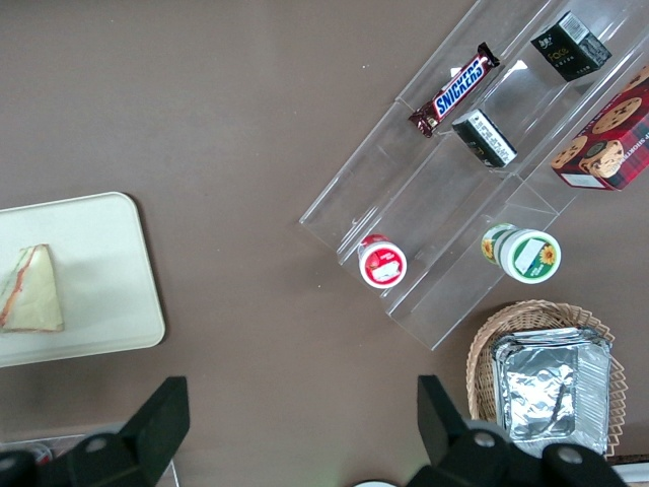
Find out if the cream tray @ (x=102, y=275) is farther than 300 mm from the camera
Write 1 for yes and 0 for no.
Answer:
1
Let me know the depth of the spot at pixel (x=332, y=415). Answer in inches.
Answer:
26.1 in
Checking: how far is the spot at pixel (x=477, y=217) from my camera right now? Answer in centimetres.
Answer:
59.1 cm
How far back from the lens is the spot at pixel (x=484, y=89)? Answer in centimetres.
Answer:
50.2 cm
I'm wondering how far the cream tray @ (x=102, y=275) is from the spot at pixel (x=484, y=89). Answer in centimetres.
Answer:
60.5 cm
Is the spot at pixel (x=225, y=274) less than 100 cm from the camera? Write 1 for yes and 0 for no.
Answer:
1
